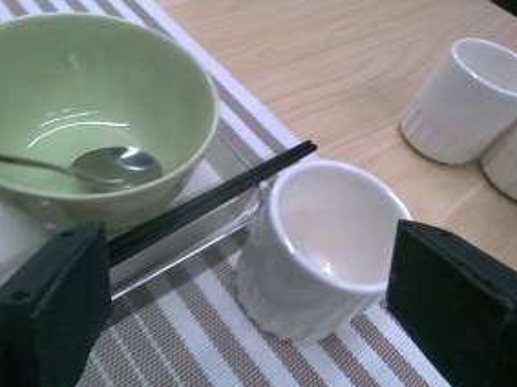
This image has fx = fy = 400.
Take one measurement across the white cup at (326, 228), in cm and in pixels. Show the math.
Physical size ≈ 8.7 cm
Edge pixels: (291, 339), (347, 165)
Size in the image = √((347 − 291)² + (339 − 165)²) = 183 px
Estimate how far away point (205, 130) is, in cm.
18.2
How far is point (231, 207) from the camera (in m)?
0.233
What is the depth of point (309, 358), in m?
0.195
